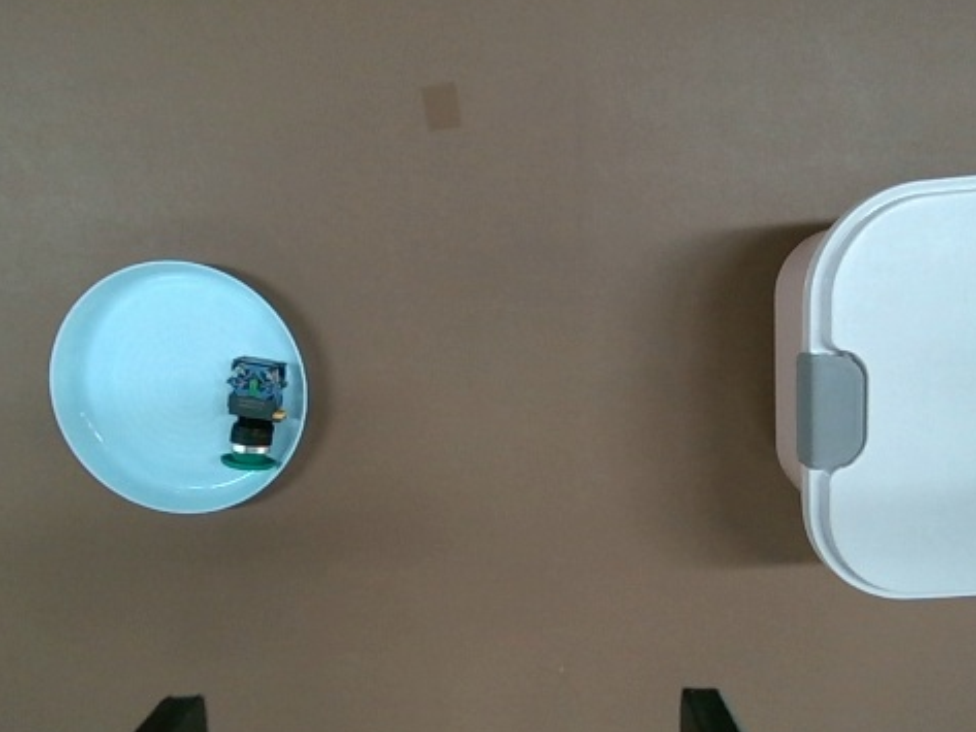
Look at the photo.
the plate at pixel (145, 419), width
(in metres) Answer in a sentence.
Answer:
The width across the plate at pixel (145, 419) works out to 0.188 m.
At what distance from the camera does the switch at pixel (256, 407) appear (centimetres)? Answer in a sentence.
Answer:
Looking through the camera, the switch at pixel (256, 407) is about 56.2 cm away.
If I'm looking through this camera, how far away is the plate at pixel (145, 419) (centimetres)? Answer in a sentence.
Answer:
Seen from the camera, the plate at pixel (145, 419) lies at a depth of 59.1 cm.
